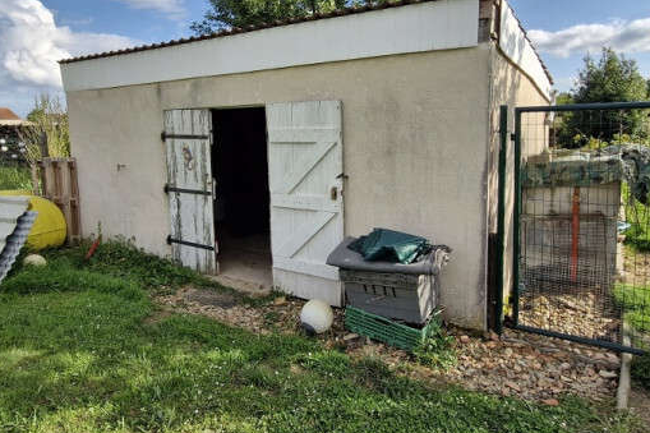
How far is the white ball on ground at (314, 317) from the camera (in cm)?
412.9
